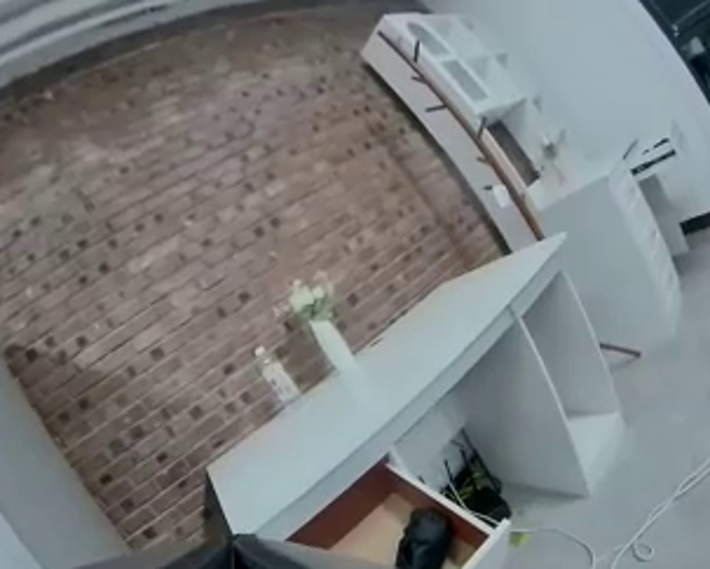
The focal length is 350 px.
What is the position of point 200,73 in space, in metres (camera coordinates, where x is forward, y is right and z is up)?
(1.353, -0.593, 0.937)

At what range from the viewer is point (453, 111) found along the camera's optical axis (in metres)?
1.400

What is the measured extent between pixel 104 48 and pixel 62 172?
69.4cm

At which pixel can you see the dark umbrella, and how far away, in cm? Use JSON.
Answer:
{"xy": [427, 544], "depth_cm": 51.5}

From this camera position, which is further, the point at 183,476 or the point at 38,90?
the point at 38,90

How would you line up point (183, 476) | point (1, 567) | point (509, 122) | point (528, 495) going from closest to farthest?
point (1, 567)
point (183, 476)
point (528, 495)
point (509, 122)

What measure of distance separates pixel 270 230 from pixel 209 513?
3.273ft

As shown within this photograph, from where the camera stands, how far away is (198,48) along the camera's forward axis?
1398 mm

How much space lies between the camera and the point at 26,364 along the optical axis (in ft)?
2.370

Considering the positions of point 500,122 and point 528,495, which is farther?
point 500,122

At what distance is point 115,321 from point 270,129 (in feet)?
3.235

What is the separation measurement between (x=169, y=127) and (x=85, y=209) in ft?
1.531

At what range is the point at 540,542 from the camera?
34.65 inches

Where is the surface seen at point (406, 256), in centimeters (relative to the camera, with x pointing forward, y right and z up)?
(154.3, 21.5, 11.8)

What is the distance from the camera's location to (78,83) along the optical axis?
1.077 m

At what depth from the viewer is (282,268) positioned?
124.3 cm

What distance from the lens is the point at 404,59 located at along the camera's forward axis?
139.5 cm

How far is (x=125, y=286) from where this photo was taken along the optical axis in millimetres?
951
